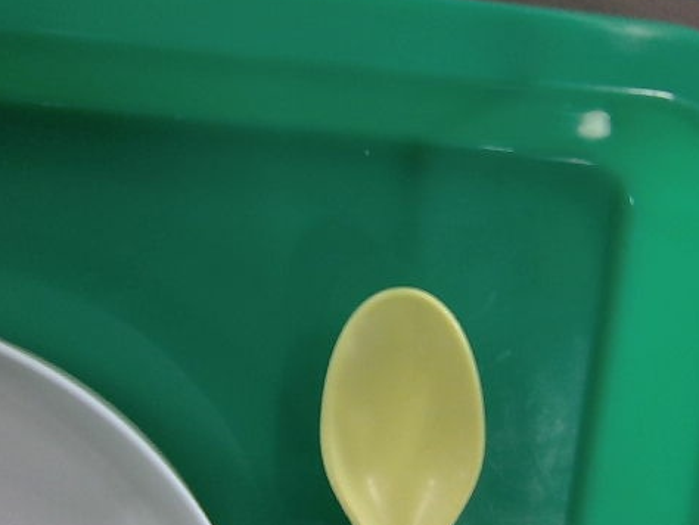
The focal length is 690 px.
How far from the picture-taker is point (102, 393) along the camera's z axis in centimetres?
15.9

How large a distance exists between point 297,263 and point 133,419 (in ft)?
0.174

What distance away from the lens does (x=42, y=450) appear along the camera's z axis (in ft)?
0.501

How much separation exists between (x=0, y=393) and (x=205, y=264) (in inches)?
2.06

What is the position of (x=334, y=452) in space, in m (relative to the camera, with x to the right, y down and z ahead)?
(-0.003, 0.041, 0.146)

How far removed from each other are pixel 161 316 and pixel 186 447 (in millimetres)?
32

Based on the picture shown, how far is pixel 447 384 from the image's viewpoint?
0.489ft

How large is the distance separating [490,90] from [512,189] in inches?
1.11

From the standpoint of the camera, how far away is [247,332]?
159 millimetres

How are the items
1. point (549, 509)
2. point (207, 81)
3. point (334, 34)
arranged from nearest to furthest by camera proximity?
point (334, 34) < point (207, 81) < point (549, 509)

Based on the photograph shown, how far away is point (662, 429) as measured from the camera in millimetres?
165

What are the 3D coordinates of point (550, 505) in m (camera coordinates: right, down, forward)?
(0.050, 0.060, 0.169)

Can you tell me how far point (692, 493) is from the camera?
16.5 cm

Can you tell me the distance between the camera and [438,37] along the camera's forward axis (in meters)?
0.125

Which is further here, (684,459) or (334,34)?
(684,459)

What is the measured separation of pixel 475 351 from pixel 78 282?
0.306 ft

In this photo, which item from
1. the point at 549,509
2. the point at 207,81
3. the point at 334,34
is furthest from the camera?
the point at 549,509

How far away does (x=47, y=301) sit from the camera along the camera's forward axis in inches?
6.17

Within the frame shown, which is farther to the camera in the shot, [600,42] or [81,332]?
[81,332]

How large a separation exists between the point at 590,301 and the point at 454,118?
2.14 inches

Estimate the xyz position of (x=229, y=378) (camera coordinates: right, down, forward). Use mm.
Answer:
(-28, 27, 160)

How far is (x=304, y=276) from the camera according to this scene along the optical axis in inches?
6.23

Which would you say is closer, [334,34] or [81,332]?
[334,34]
